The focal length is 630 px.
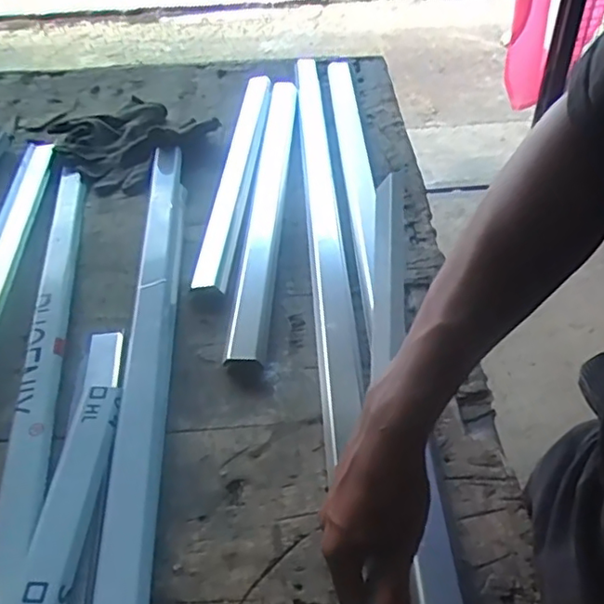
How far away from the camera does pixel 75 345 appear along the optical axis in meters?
0.690

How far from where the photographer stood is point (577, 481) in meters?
0.423

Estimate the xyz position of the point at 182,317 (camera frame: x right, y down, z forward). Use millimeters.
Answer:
(-134, 17, 704)

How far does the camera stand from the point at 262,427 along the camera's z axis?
0.596m

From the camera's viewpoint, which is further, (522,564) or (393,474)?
(522,564)

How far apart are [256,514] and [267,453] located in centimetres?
6.0

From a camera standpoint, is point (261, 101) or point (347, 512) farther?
point (261, 101)

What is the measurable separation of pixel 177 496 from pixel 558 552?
309mm

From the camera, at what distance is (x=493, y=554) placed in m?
0.501

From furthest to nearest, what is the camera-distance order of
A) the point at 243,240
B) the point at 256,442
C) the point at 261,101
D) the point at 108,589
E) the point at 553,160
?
the point at 261,101 > the point at 243,240 > the point at 256,442 > the point at 108,589 > the point at 553,160

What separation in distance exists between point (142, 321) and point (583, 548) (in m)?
0.473

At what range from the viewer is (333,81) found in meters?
1.120

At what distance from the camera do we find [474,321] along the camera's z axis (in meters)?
0.399

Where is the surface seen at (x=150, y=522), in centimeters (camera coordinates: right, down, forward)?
(-12.9, 18.7, 53.0)

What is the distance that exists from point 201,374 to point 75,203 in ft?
1.208

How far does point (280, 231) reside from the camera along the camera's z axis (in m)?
0.816

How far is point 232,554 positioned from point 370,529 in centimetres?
16.4

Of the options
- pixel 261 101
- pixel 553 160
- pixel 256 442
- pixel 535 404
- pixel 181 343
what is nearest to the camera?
pixel 553 160

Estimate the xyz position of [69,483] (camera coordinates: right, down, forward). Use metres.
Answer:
(-0.204, 0.159, 0.549)

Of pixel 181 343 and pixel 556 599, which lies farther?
pixel 181 343

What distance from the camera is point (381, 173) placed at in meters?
0.900

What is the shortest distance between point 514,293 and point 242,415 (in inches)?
12.01

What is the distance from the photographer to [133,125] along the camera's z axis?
1.011 meters
